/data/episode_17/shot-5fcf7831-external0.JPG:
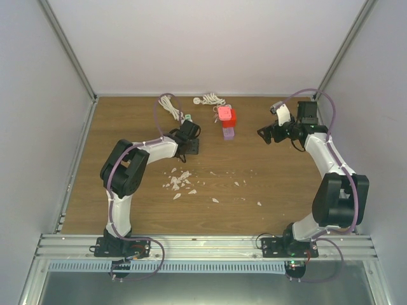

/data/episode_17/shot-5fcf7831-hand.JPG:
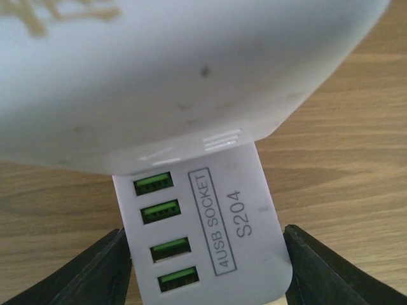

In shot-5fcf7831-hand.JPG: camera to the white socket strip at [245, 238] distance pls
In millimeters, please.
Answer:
80 mm
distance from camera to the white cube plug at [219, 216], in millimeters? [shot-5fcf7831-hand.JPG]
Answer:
82 mm
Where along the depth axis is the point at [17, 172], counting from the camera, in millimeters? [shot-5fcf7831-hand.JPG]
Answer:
109 mm
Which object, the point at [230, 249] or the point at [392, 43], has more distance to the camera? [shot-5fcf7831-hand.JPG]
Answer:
the point at [392, 43]
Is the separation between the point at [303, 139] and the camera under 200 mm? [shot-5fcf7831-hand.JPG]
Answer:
yes
